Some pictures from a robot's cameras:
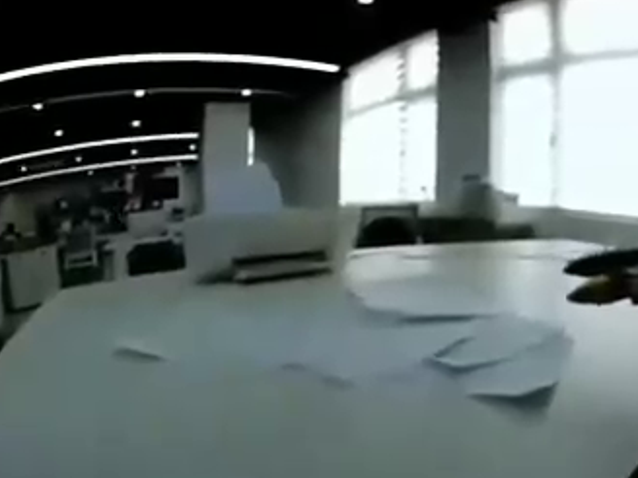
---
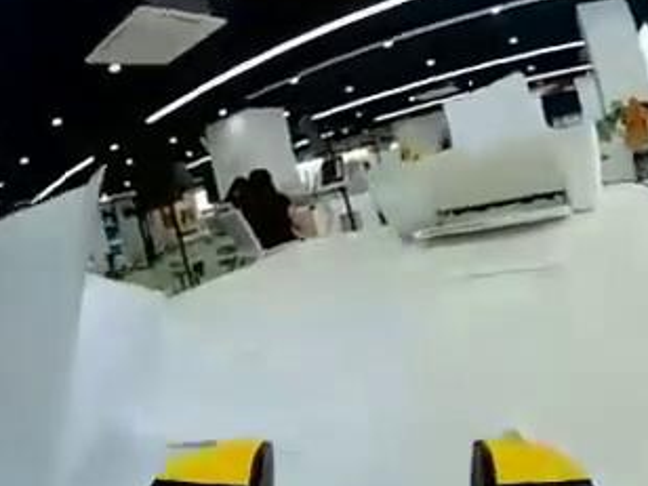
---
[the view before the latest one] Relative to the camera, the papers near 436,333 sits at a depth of 0.48 meters.
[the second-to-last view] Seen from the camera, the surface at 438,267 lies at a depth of 0.99 meters.
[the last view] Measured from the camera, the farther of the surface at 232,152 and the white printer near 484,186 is the surface at 232,152.
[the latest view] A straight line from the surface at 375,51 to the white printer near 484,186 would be 5.16 meters long.
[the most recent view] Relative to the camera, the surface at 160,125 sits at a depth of 5.23 meters.
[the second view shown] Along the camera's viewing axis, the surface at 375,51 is 5.31 meters out.
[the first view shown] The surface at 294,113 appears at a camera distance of 6.27 meters.
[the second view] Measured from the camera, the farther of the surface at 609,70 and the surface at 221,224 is the surface at 609,70.
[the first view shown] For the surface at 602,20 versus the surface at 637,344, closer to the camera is the surface at 637,344.
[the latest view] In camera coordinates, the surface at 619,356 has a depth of 0.21 meters.
